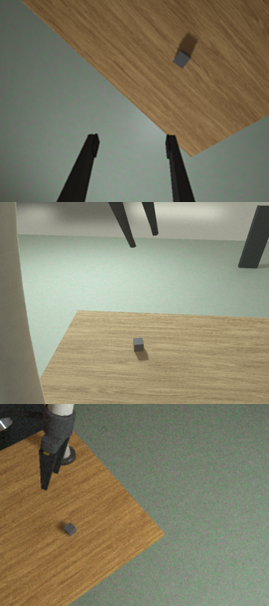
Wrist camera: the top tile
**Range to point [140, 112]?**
about 4 ft

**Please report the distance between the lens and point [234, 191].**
about 4 ft

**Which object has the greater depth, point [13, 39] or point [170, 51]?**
point [13, 39]

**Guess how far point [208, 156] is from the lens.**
about 4 ft

